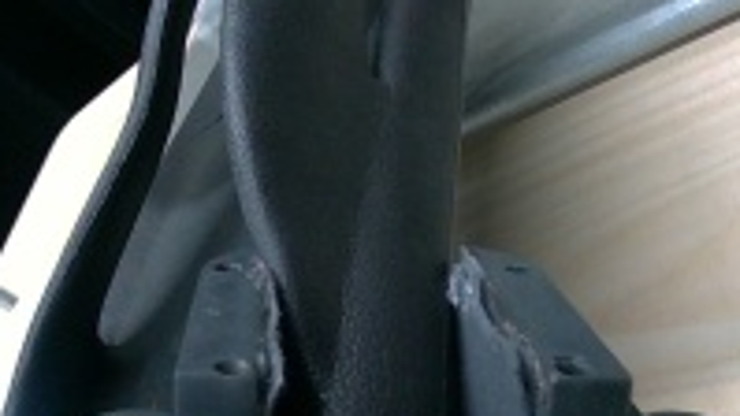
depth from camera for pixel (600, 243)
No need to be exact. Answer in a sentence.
From the viewpoint of this photo, pixel (600, 243) is 0.20 metres away.
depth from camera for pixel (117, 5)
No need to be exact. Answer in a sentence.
From the viewpoint of this photo, pixel (117, 5) is 1.64 metres away.
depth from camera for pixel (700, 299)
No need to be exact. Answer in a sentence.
From the viewpoint of this photo, pixel (700, 299) is 0.18 metres away.
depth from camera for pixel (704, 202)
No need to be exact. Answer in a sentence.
From the viewpoint of this photo, pixel (704, 202) is 0.19 metres away.
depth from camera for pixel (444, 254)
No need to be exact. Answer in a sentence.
From the viewpoint of this photo, pixel (444, 254) is 0.11 metres away.
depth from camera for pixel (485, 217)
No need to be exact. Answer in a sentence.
From the viewpoint of this photo, pixel (485, 217) is 0.24 metres away.
